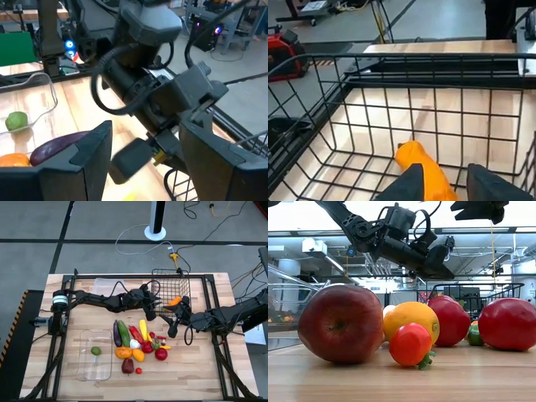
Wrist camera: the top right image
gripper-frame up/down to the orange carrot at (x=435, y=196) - 9 centimeters down
